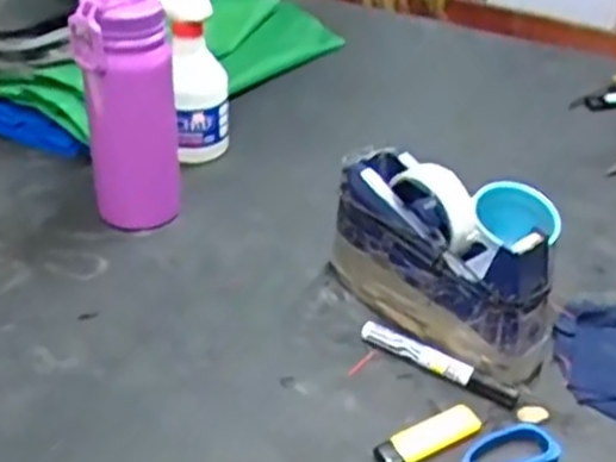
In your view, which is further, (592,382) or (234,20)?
(234,20)

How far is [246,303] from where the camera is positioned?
70.1cm

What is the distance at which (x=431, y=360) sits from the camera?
2.111 ft

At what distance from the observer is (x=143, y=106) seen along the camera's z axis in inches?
28.97

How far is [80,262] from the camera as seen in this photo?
747 millimetres

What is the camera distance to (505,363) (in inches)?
24.56

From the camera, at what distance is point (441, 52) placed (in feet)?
3.810

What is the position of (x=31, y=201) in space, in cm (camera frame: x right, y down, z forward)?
(-27.2, -2.9, 82.5)

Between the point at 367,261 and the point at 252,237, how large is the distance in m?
0.125

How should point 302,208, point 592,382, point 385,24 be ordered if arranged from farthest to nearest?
point 385,24
point 302,208
point 592,382

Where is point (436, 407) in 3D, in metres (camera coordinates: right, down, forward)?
(0.095, 0.130, 0.605)

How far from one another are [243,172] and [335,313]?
0.233 m

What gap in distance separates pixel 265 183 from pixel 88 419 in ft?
1.076

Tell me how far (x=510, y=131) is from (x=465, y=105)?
0.080 metres

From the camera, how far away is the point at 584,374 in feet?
2.091

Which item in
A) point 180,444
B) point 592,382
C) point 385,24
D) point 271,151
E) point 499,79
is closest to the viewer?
point 180,444

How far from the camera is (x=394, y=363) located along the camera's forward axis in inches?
25.73

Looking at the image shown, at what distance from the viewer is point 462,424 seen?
585 millimetres

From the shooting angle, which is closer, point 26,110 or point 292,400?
point 292,400

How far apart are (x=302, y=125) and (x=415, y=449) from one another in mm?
437

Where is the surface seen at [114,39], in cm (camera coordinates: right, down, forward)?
(-15.7, -15.5, 67.8)

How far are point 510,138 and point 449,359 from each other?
0.518 meters

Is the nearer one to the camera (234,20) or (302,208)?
(302,208)
